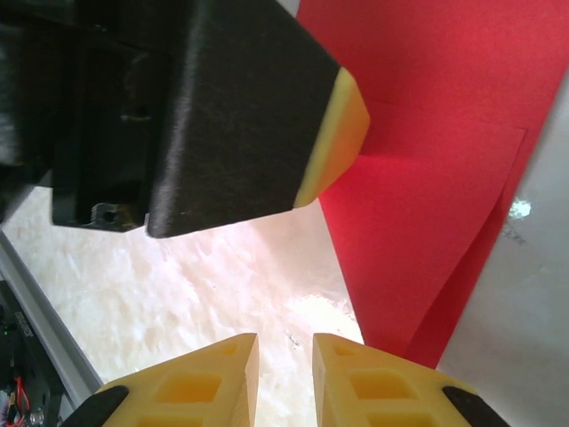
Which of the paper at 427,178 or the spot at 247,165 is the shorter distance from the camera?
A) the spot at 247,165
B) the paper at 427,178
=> A) the spot at 247,165
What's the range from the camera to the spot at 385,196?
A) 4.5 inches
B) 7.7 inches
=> A) 4.5 inches
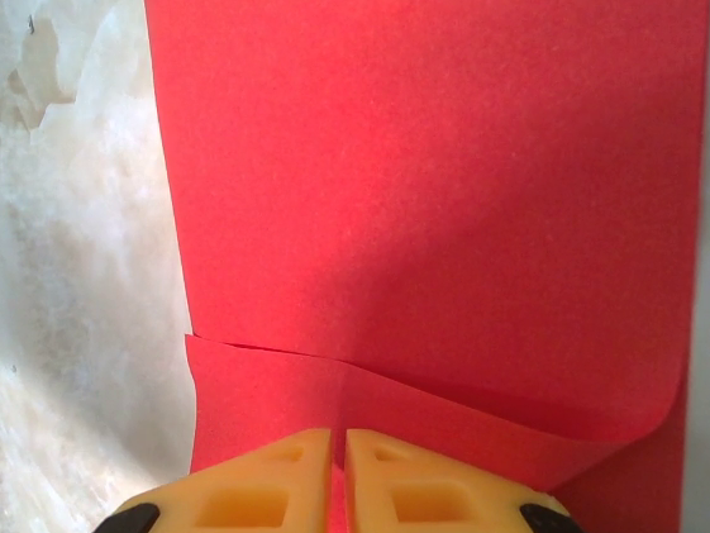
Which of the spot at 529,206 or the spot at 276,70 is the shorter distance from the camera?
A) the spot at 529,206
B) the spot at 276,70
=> A) the spot at 529,206
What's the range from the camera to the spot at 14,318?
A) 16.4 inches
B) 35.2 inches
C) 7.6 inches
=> C) 7.6 inches
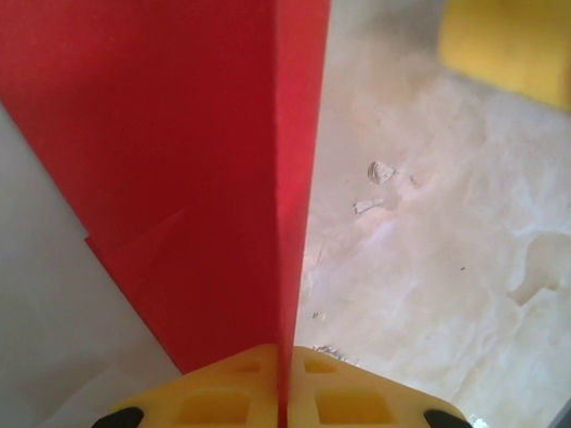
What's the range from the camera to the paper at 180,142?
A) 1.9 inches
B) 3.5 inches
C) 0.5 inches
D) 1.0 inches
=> B) 3.5 inches
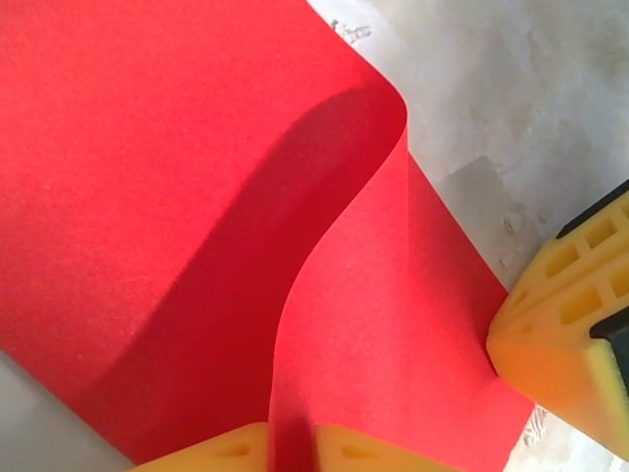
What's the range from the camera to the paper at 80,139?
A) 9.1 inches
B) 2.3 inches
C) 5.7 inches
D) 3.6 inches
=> D) 3.6 inches
